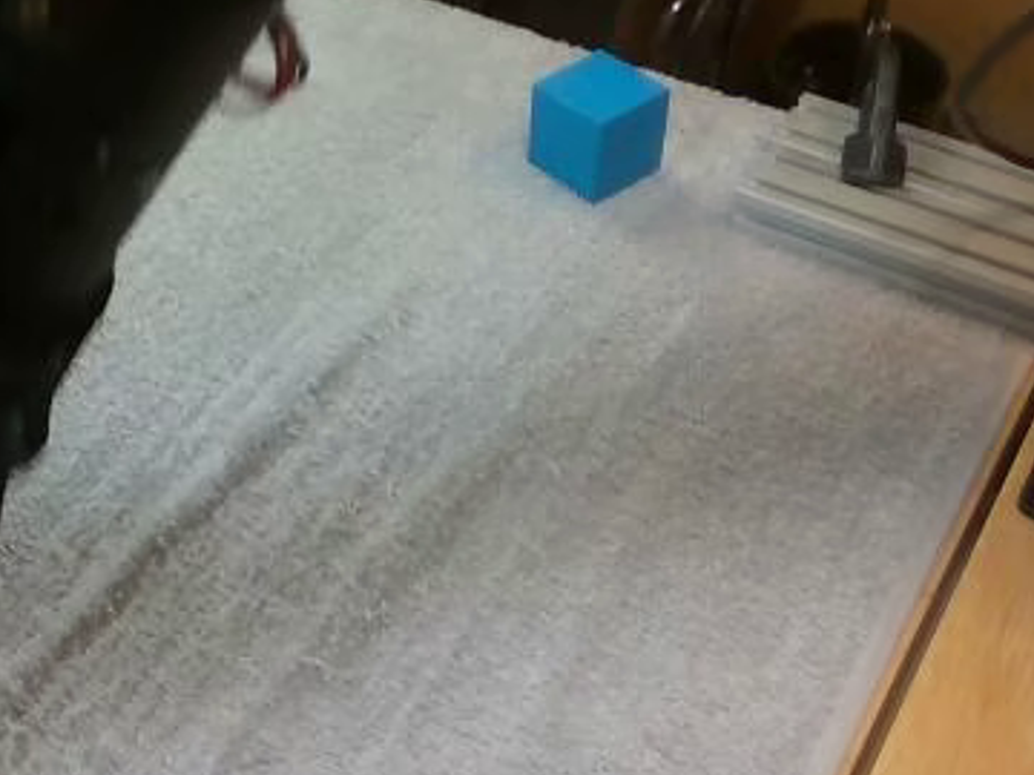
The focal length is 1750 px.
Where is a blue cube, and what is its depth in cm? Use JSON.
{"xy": [598, 113], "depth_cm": 69.0}
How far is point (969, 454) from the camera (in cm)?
61.1
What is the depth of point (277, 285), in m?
0.696
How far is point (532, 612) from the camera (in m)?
0.564
